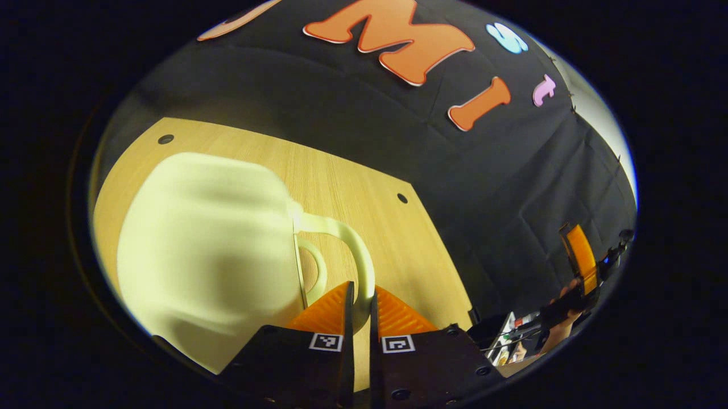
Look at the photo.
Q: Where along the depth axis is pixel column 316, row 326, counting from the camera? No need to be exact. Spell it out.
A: Seven centimetres
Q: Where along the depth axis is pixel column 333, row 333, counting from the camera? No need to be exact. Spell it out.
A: Seven centimetres
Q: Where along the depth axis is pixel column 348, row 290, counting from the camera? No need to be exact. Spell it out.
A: Twelve centimetres
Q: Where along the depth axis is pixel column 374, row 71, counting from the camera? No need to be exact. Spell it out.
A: Thirty-five centimetres
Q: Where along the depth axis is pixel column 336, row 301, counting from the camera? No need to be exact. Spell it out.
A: Ten centimetres
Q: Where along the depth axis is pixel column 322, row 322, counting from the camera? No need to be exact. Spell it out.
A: Eight centimetres
